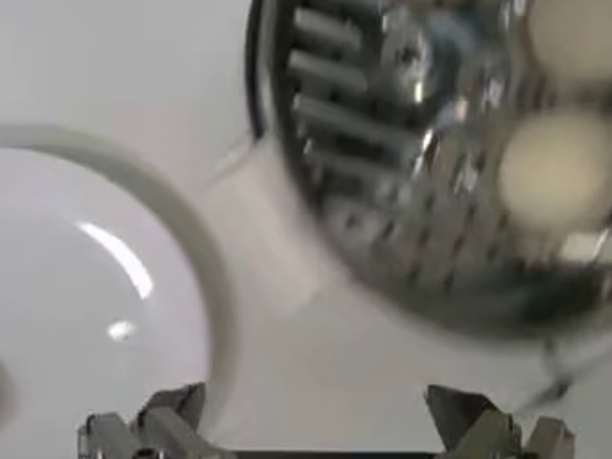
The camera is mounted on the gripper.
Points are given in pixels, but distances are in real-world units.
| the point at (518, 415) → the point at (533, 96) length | 341 millimetres |
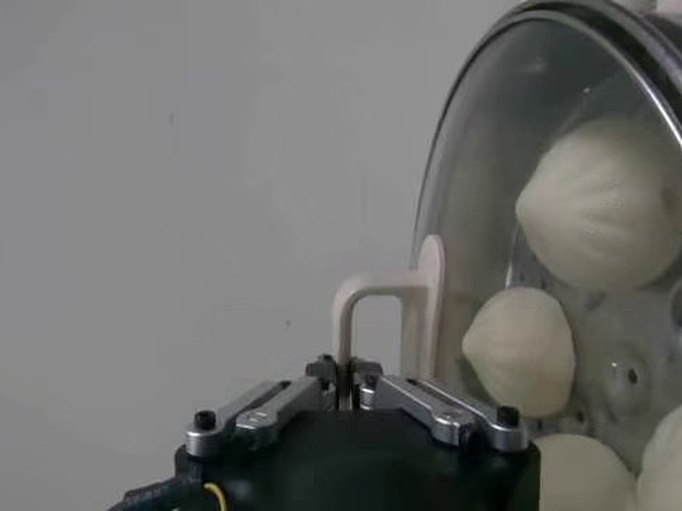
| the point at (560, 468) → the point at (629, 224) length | 132 millimetres |
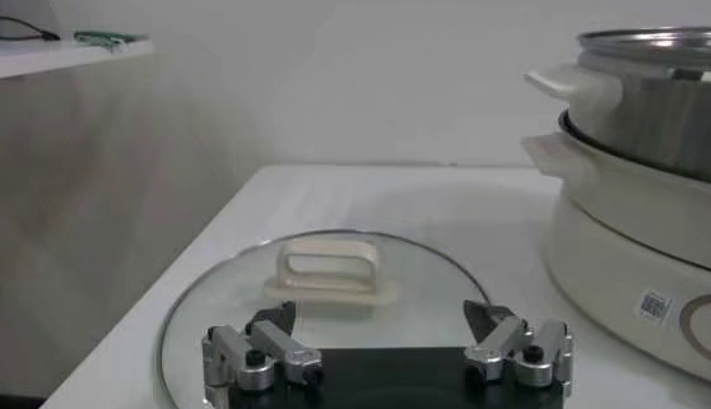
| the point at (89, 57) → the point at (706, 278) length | 596 millimetres |
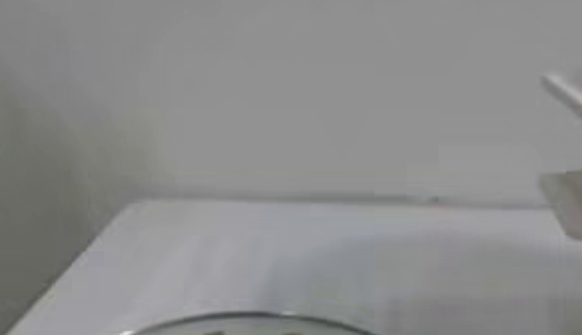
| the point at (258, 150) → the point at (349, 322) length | 273 millimetres |
